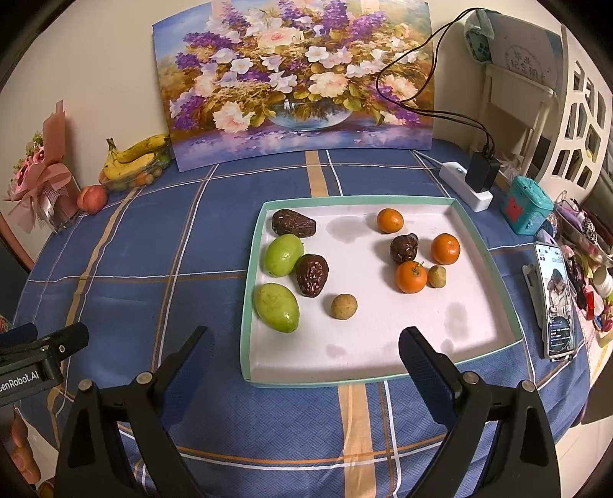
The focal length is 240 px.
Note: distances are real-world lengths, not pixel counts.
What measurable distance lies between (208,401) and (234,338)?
0.07 metres

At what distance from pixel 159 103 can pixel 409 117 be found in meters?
0.58

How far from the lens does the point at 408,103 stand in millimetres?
380

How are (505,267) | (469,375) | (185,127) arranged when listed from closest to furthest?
(469,375)
(505,267)
(185,127)

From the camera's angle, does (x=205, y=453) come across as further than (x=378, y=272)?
No

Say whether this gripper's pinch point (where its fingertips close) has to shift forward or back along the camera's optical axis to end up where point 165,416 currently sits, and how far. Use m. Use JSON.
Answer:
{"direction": "back", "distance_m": 0.074}

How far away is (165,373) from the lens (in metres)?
0.07

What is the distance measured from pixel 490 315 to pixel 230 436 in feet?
1.01

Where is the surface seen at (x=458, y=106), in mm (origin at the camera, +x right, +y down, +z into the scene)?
(404, -414, 420)

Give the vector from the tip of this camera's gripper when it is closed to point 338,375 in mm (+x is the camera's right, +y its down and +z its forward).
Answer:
(29, 68, 68)

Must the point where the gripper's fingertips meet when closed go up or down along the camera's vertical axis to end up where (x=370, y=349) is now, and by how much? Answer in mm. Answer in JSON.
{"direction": "down", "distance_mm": 47}

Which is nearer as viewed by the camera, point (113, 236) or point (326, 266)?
point (326, 266)

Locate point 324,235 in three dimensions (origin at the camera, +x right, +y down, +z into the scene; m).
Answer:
(0.025, -0.036, 0.301)

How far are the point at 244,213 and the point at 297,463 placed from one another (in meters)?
0.32

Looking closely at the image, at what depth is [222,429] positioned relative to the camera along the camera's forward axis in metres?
0.17

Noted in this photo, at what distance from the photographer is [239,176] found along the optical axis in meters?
0.41

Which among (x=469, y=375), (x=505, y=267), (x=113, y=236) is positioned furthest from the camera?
(x=113, y=236)

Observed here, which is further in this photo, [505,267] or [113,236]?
[113,236]

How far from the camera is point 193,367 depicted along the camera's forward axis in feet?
0.27

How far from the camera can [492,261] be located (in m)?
0.23

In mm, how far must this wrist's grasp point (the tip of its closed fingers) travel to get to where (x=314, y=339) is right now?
99

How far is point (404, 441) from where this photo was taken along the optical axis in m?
0.15

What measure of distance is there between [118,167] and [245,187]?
0.38 m

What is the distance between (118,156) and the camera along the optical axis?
41.1 centimetres

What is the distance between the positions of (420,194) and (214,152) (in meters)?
0.42

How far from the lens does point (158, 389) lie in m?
0.06

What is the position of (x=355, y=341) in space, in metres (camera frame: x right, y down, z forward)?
(0.048, 0.076, 0.216)
